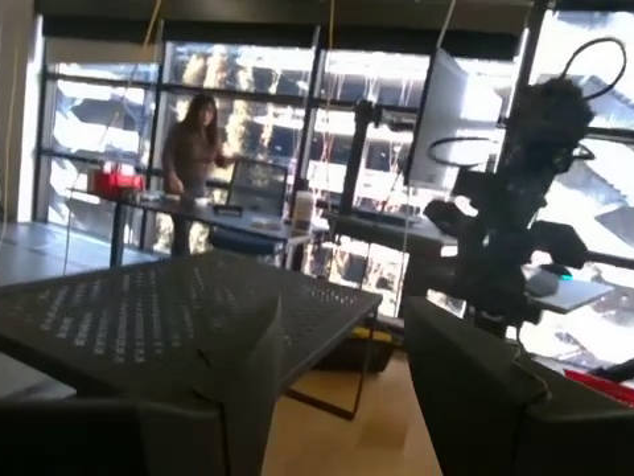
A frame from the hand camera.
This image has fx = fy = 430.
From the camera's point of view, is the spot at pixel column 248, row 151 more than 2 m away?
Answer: yes
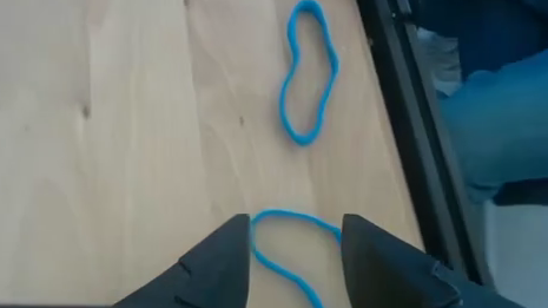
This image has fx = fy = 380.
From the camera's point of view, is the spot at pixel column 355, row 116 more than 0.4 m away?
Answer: no
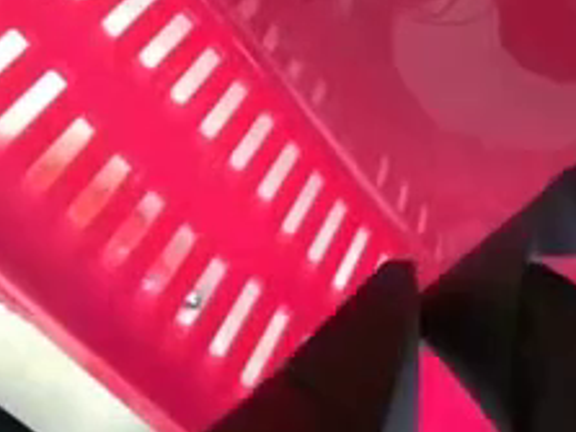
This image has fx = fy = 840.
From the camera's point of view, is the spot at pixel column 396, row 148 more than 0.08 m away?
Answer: yes
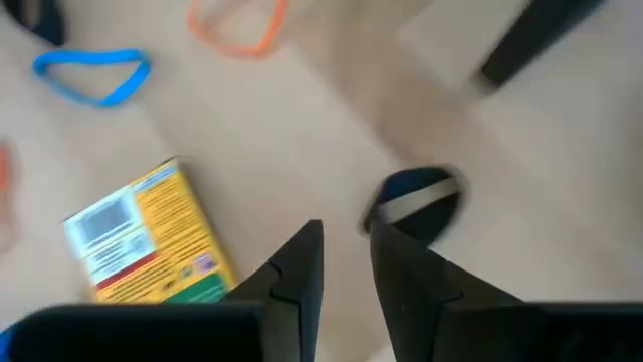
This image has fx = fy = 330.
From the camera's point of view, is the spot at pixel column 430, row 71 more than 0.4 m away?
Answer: no
